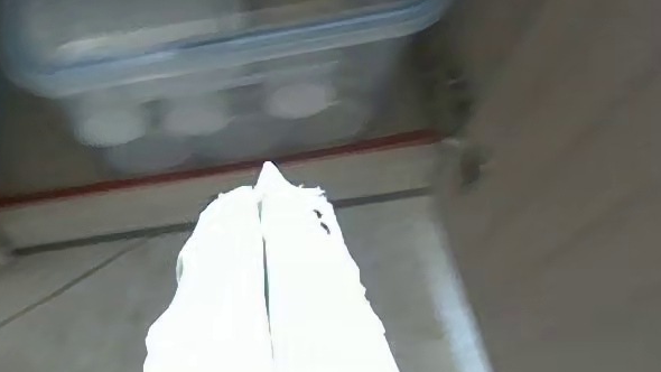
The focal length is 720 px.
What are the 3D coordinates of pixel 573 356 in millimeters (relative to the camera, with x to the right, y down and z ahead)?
(156, 113, 498)

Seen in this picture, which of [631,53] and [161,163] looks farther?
[161,163]

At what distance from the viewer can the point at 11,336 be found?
68.3 centimetres

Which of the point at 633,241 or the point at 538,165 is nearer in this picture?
the point at 633,241

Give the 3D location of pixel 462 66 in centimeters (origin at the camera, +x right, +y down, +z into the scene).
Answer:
(9.5, -8.9, 57.9)

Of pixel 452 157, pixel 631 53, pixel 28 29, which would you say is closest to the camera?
pixel 631 53

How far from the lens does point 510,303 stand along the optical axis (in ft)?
1.911

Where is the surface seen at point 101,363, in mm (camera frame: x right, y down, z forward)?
(-227, 176, 682)

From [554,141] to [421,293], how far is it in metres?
0.307

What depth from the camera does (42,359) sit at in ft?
2.224

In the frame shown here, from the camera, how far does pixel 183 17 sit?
1.587 ft

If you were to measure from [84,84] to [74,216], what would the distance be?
0.214 m

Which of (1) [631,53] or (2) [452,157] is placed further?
(2) [452,157]

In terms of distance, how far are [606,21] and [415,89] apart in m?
0.297

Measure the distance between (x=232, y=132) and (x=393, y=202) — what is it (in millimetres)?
217

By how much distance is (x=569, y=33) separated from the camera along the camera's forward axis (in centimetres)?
42.2

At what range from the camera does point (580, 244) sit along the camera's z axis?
0.457 metres

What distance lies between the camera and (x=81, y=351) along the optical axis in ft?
2.246

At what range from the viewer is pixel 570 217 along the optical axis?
463mm

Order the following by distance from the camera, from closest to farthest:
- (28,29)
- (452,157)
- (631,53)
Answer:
1. (631,53)
2. (28,29)
3. (452,157)

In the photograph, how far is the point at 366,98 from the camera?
616 millimetres

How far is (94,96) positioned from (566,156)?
0.330m

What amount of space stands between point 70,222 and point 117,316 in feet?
0.368
